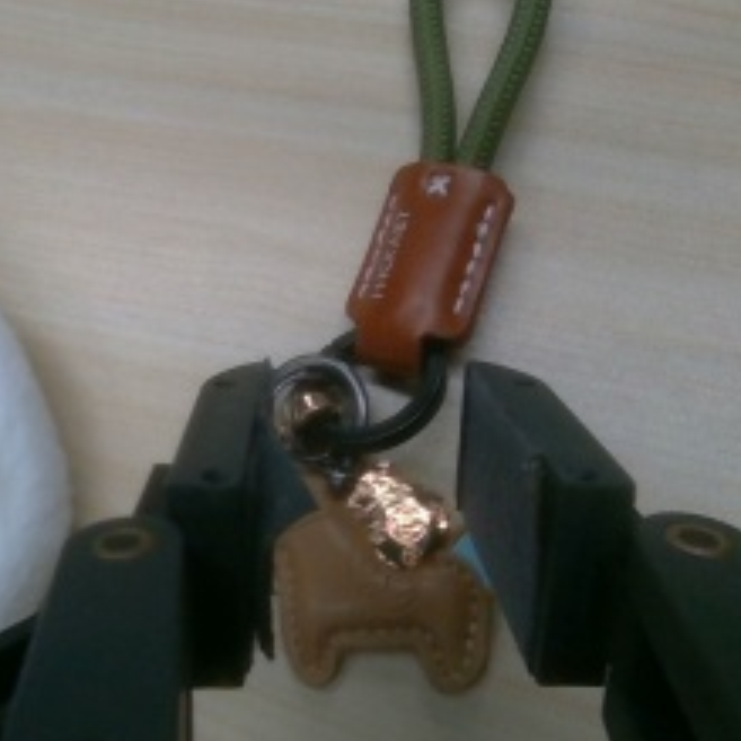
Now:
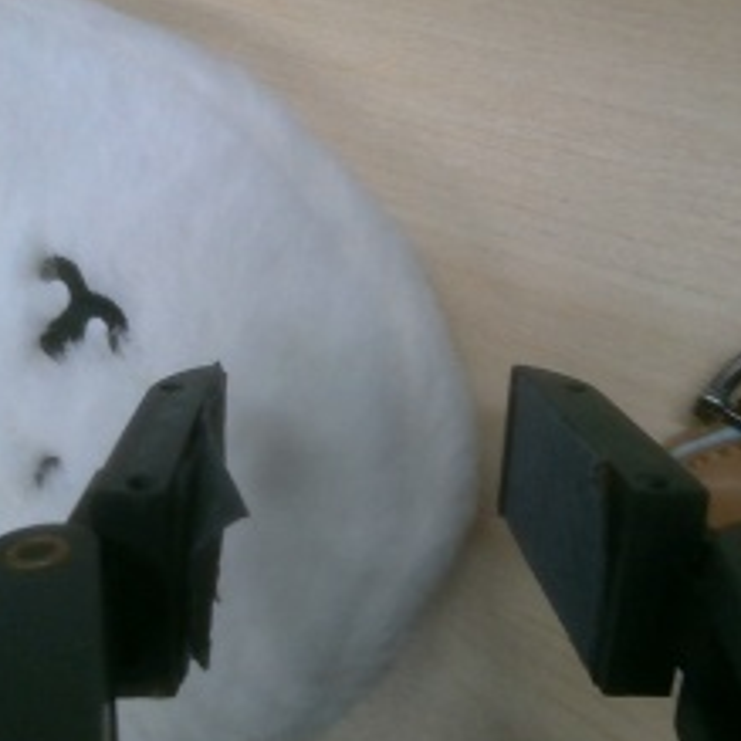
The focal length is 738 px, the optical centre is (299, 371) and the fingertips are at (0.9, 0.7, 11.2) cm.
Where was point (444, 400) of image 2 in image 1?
[22, 443]
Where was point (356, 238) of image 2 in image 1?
out of view
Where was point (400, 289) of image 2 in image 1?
out of view
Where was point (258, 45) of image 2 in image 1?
out of view
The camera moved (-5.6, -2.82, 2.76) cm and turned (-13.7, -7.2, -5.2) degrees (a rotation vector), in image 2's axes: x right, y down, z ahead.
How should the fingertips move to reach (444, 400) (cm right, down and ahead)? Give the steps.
Same point in image 1: (22, 443)
Lens distortion: small
Without the rotation = (22, 443) rotated by (13.7, 7.2, 5.2) degrees = (125, 246)
Parallax in x = 125 - 444 = -319 px
Pixels from centre = 125 - 299 = -174 px
Depth = (focal length · move right - pixels from centre · move ahead) / parallax = (738 · (-5.6) - (-174) · 2.76) / (-319) = (-4132.8 - (-480.24)) / (-319) = -3652.56 / (-319) = 11.5 cm
Right of the camera = (x - centre x) · depth / focal length = (444 - 299) · 11.5 / 738 = 2.3 cm
Down from the camera = (y - centre y) · depth / focal length = (400 - 371) · 11.5 / 738 = 0.5 cm
Offset = (right, down, depth) - fingertips = (2.3, 0.5, 11.5) - (0.9, 0.7, 11.2) = (1.4, -0.2, 0.3) cm
Would closing now pinch that exact spot? yes
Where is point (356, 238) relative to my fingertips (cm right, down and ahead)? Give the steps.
Same point in image 1: out of view, so can't triangulate
Estimated depth ≈ 12.5 cm
Right of the camera = (x - centre x) · depth / focal length = (356 - 299) · 12.5 / 738 = 1.0 cm
Down from the camera = (y - centre y) · depth / focal length = (238 - 371) · 12.5 / 738 = -2.3 cm
Offset = (right, down, depth) - fingertips = (1.0, -2.3, 12.5) - (0.9, 0.7, 11.2) = (0.1, -3.0, 1.3) cm
Would closing now pinch that exact spot? no
